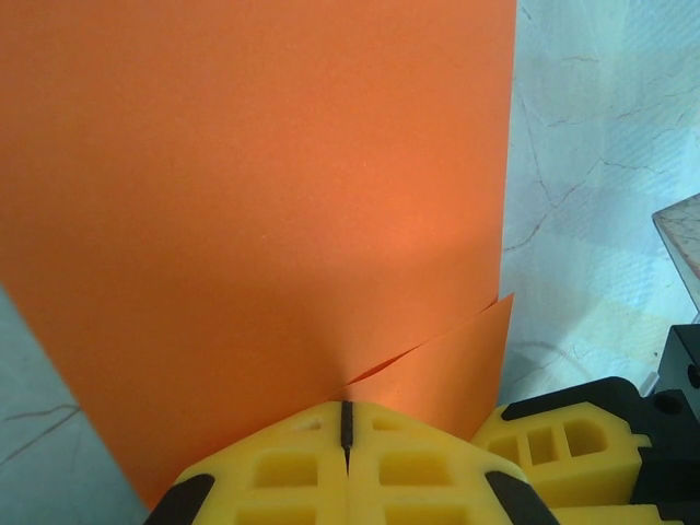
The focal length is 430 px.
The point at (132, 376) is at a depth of 60 millimeters.
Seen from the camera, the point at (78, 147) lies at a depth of 48 millimeters.
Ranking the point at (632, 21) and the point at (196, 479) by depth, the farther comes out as the point at (632, 21).
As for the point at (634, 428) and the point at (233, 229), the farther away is the point at (634, 428).
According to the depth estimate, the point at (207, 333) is 66 millimeters from the camera.
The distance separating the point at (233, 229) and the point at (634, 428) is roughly 117 millimeters.
